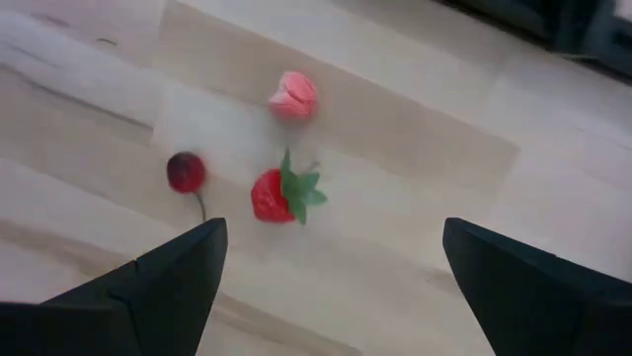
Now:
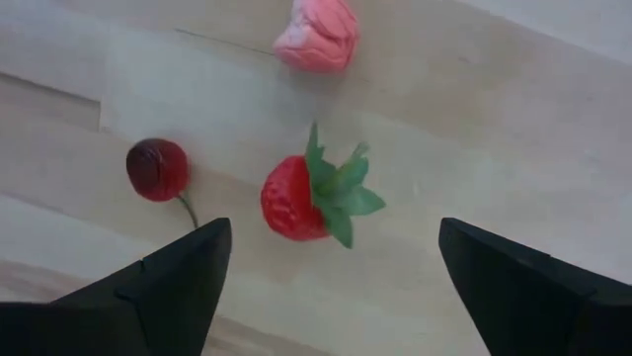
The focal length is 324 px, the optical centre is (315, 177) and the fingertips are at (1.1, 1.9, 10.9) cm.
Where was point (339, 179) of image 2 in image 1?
[299, 183]
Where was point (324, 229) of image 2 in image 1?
[291, 213]
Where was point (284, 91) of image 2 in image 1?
[271, 128]
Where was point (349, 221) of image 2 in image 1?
[305, 208]
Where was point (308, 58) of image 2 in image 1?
[286, 110]
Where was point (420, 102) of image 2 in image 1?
[354, 141]
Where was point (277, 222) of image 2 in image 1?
[261, 208]
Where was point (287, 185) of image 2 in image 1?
[268, 184]
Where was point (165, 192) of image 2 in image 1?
[189, 187]
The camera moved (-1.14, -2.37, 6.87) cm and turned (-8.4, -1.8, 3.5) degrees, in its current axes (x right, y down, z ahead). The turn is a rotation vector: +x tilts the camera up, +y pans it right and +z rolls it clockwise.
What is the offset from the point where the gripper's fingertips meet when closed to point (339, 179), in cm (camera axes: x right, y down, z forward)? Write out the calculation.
Same point in image 1: (299, 183)
Lens distortion: small
Without the rotation = (299, 183) rotated by (8.4, 1.8, -3.5) degrees = (308, 136)
Parallax in y = 136 - 179 = -43 px
Pixels from centre = 136 - 177 = -41 px
Depth = (focal length × move down - pixels from centre × move ahead) / parallax = (324 × (-2.37) - (-41) × 6.87) / (-43) = (-767.88 - (-281.67)) / (-43) = -486.21 / (-43) = 11.3 cm
Right of the camera = (x - centre x) × depth / focal length = (339 - 315) × 11.3 / 324 = 0.8 cm
Down from the camera = (y - centre y) × depth / focal length = (179 - 177) × 11.3 / 324 = 0.1 cm
From the fingertips = (right, down, depth) - fingertips = (0.8, 0.1, 11.3) - (1.1, 1.9, 10.9) = (-0.3, -1.8, 0.4) cm
Between the fingers? maybe
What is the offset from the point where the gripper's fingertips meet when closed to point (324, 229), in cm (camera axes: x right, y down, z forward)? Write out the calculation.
Same point in image 1: (291, 213)
Lens distortion: small
Without the rotation = (291, 213) rotated by (8.4, 1.8, -3.5) degrees = (302, 166)
Parallax in y = 166 - 229 = -63 px
Pixels from centre = 166 - 177 = -11 px
Depth = (focal length × move down - pixels from centre × move ahead) / parallax = (324 × (-2.37) - (-11) × 6.87) / (-63) = (-767.88 - (-75.57)) / (-63) = -692.31 / (-63) = 11.0 cm
Right of the camera = (x - centre x) × depth / focal length = (324 - 315) × 11.0 / 324 = 0.3 cm
Down from the camera = (y - centre y) × depth / focal length = (229 - 177) × 11.0 / 324 = 1.8 cm
From the fingertips = (right, down, depth) - fingertips = (0.3, 1.8, 11.0) - (1.1, 1.9, 10.9) = (-0.8, -0.1, 0.1) cm
Between the fingers? yes
